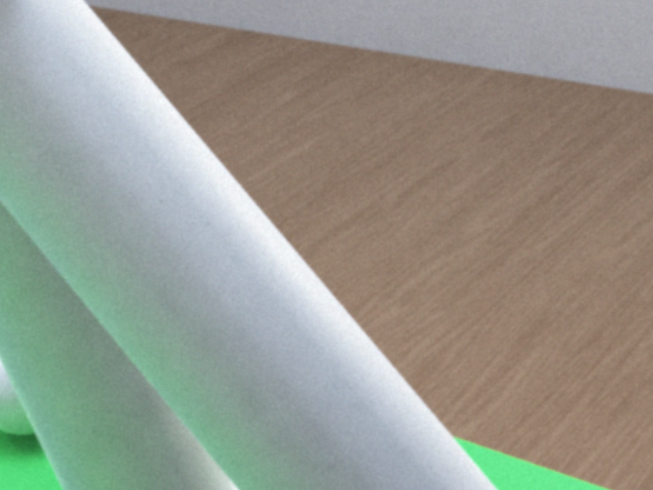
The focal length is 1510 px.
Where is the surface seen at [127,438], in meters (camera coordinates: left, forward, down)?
(0.074, 0.558, 0.072)

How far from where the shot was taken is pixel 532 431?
217.7cm

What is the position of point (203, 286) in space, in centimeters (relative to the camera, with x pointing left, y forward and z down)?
(3.7, 45.2, 1.2)

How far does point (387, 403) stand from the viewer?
45.7 cm

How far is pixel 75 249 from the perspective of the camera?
0.461 meters

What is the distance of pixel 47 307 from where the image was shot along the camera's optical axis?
1.737 feet

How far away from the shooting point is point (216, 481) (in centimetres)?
59.2

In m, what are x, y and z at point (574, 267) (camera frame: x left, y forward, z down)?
(-0.431, 2.628, 0.038)

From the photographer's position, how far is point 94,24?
0.482m

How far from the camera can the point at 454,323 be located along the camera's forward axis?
2.459 metres

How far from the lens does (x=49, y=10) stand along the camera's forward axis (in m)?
0.470

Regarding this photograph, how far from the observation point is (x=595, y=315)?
2.475 meters
